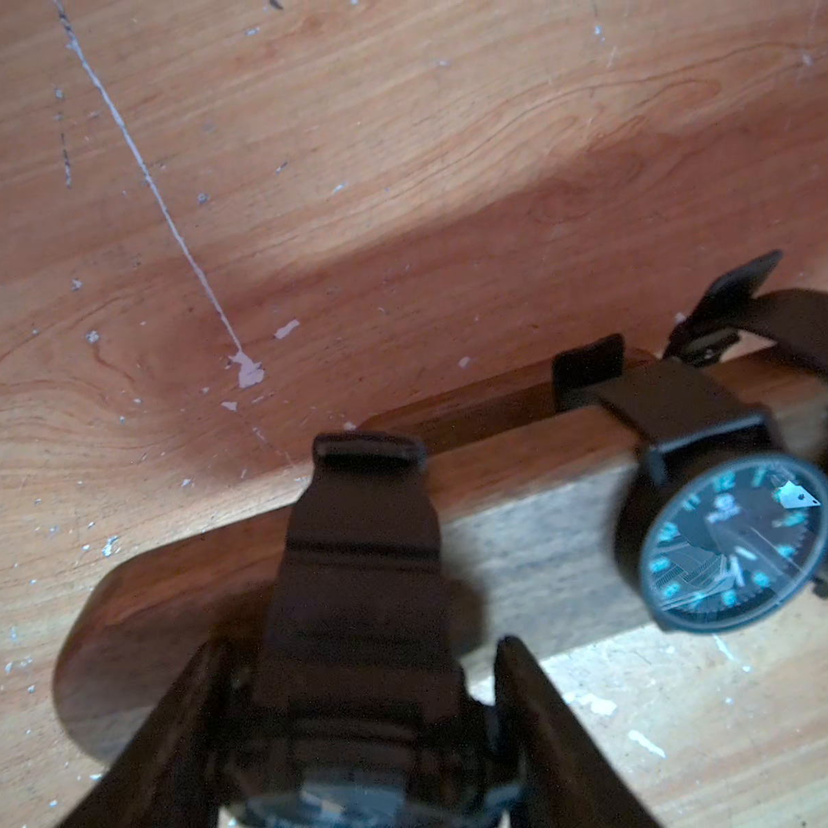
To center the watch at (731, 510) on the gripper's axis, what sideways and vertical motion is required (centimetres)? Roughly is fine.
right by 7 cm, up by 3 cm
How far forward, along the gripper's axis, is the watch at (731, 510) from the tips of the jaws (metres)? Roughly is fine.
0.01 m
